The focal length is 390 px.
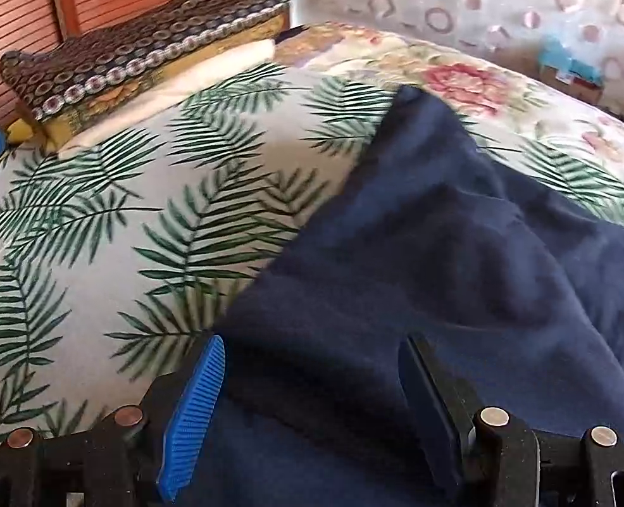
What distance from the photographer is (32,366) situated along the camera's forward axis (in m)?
0.166

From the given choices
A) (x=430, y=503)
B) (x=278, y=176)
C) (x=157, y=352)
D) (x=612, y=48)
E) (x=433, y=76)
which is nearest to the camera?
(x=430, y=503)

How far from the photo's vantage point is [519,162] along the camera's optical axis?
27.6cm

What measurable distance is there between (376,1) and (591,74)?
1165mm

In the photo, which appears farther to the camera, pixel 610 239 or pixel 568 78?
pixel 568 78

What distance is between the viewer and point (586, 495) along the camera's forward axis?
5.3cm

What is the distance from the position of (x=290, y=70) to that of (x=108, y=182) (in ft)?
0.754

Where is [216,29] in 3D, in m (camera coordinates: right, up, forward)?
(-0.089, 0.208, 0.326)

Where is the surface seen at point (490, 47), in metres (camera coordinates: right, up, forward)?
(0.878, 1.011, 1.652)

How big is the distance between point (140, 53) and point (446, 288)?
0.296 meters

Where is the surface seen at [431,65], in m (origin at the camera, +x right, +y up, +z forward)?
(0.367, 0.575, 1.103)

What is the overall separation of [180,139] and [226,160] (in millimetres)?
56

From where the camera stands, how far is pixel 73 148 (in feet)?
0.962

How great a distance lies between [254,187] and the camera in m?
0.261

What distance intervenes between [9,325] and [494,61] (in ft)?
6.880

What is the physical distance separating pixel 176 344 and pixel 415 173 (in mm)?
149

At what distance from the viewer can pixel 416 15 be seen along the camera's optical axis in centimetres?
175.9

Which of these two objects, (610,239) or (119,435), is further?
(610,239)

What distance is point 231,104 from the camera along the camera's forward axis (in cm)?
34.4

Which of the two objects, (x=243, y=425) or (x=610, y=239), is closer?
(x=243, y=425)

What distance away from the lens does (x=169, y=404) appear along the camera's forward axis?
82mm

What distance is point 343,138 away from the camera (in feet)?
0.987

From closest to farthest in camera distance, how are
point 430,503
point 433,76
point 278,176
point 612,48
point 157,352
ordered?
1. point 430,503
2. point 157,352
3. point 278,176
4. point 433,76
5. point 612,48
